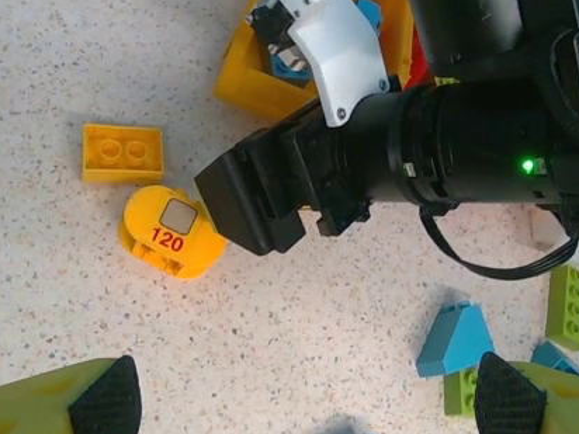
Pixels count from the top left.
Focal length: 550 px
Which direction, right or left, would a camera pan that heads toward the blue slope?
right
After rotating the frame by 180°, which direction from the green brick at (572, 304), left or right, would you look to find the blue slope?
right
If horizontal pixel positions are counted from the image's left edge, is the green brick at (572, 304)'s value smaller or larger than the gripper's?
larger
